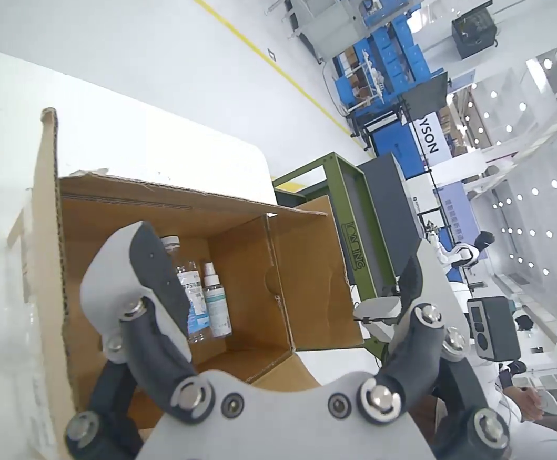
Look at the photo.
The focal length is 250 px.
The distance between the lens and the point at column 340, row 62 is 15 ft.
The point at column 514, row 80 appears at a camera distance of 14 ft.
The picture puts the point at column 353, row 65 at a depth of 15 ft.
The distance from the camera to the point at column 419, row 74 comes out to 13 ft.
